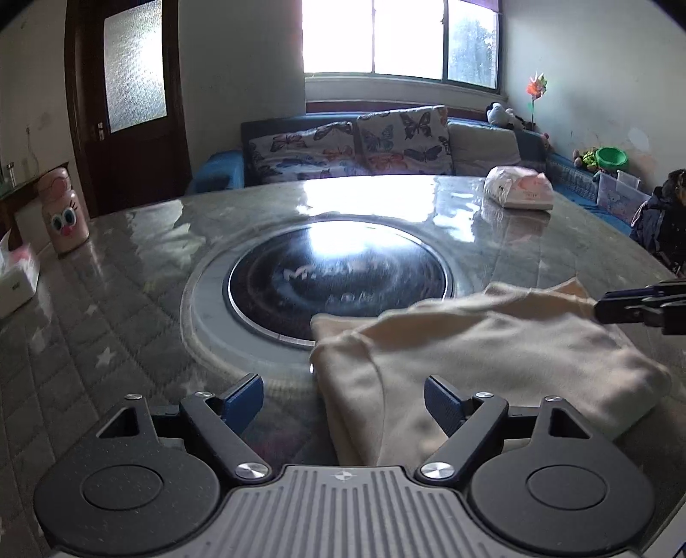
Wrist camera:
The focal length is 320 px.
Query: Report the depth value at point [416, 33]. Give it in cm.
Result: 205.7
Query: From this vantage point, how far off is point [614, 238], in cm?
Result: 43.0
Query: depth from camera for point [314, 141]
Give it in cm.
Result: 163.2
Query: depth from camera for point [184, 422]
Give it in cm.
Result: 8.2
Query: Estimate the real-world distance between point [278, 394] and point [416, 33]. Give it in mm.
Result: 3178
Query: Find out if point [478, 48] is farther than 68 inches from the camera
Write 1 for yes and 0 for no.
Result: 1
